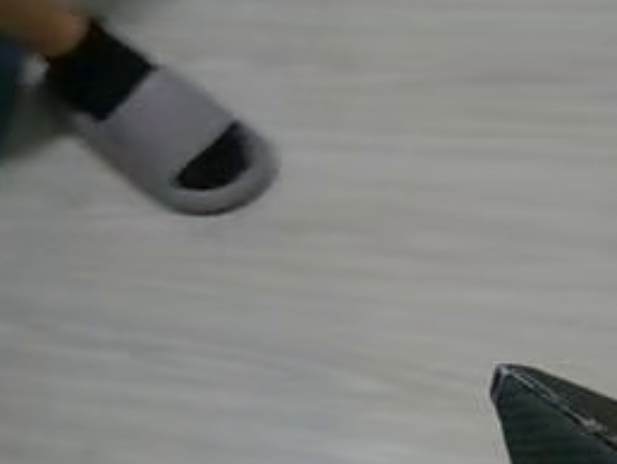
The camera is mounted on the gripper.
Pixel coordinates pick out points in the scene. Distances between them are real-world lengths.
1. Estimate the distance that separates point (25, 273) and point (371, 10). No need to be exact.
Around 17in
2. dist point (379, 154) to point (314, 99)? No need to be exact.
Around 4in
3. Depth to point (25, 273), please. No need to be exact.
Around 36in
